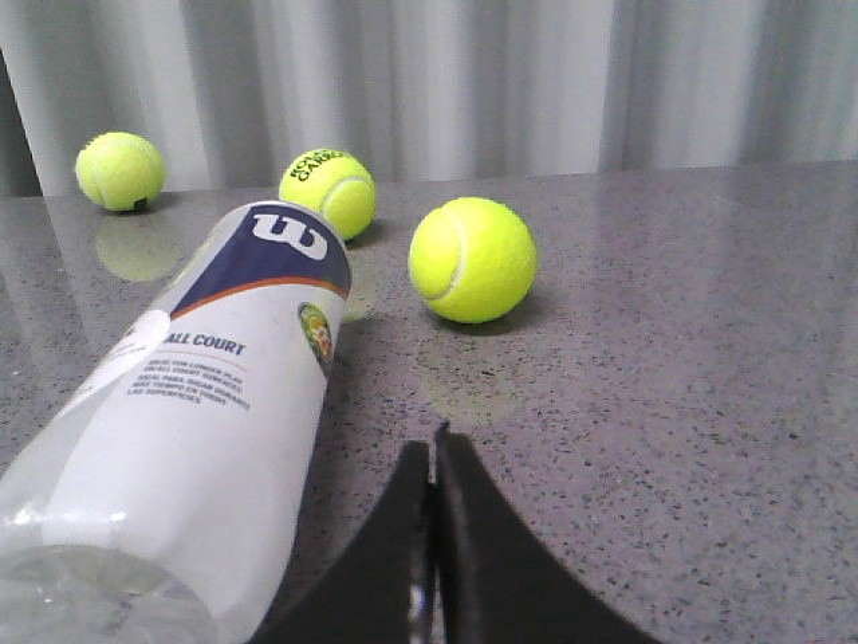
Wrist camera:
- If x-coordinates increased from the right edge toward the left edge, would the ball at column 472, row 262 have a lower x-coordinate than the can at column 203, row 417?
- Yes
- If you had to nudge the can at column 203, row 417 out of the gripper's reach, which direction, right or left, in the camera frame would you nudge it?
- Left
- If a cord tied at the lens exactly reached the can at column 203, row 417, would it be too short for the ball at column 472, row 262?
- Yes
